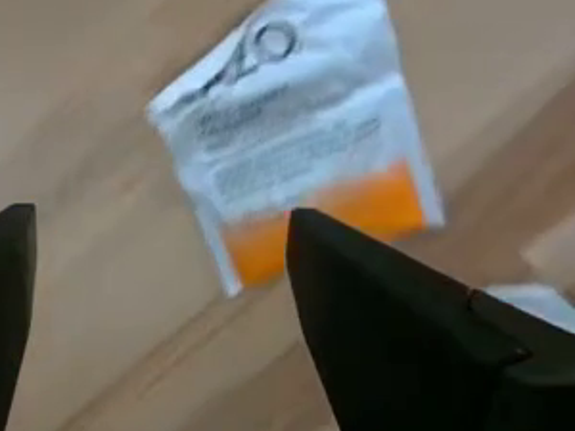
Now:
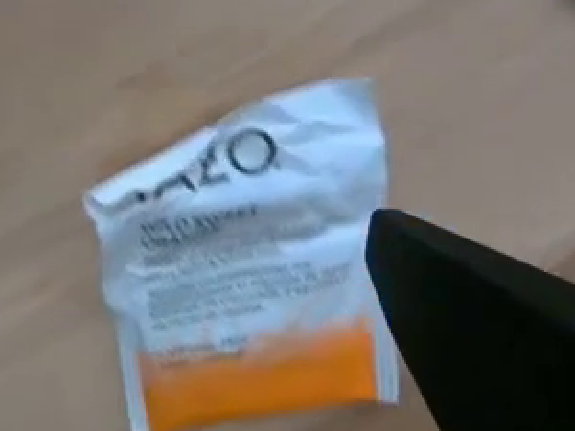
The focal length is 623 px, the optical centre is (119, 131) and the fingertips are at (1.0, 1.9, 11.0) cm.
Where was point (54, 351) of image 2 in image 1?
[150, 236]
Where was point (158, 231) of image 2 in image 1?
[212, 123]
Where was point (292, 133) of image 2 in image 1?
[306, 18]
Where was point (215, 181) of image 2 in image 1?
[249, 72]
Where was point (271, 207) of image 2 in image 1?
[300, 84]
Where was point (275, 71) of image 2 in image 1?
out of view
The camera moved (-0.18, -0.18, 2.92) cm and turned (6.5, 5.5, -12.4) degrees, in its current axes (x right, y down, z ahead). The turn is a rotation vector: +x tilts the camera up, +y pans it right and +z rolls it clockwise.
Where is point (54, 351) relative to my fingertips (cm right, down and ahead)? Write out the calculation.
Same point in image 1: (150, 236)
Lens distortion: small
With the camera's turn undone = (150, 236) rotated by (-6.5, -5.5, 12.4) degrees = (59, 308)
Disparity in y = 308 - 351 = -43 px
Pixels from centre = 308 - 131 = 177 px
Depth = (focal length · move down - pixels from centre · move ahead) / disparity = (623 · (-0.18) - 177 · 2.92) / (-43) = (-112.14 - 516.84) / (-43) = -628.98 / (-43) = 14.6 cm
Right of the camera = (x - centre x) · depth / focal length = (54 - 119) · 14.6 / 623 = -1.5 cm
Down from the camera = (y - centre y) · depth / focal length = (351 - 131) · 14.6 / 623 = 5.2 cm
From the fingertips = (right, down, depth) - fingertips = (-1.5, 5.2, 14.6) - (1.0, 1.9, 11.0) = (-2.5, 3.3, 3.6) cm
Is that point where the fingertips would close? no
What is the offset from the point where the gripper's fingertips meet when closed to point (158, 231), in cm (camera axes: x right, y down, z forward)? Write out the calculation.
Same point in image 1: (212, 123)
Lens distortion: small
With the camera's turn undone = (212, 123) rotated by (-6.5, -5.5, 12.4) degrees = (144, 207)
Disparity in y = 207 - 231 = -24 px
Pixels from centre = 207 - 131 = 76 px
Depth = (focal length · move down - pixels from centre · move ahead) / disparity = (623 · (-0.18) - 76 · 2.92) / (-24) = (-112.14 - 221.92) / (-24) = -334.06 / (-24) = 13.9 cm
Right of the camera = (x - centre x) · depth / focal length = (158 - 119) · 13.9 / 623 = 0.9 cm
Down from the camera = (y - centre y) · depth / focal length = (231 - 131) · 13.9 / 623 = 2.2 cm
From the fingertips = (right, down, depth) - fingertips = (0.9, 2.2, 13.9) - (1.0, 1.9, 11.0) = (-0.1, 0.3, 2.9) cm
Is that point where the fingertips would close? no
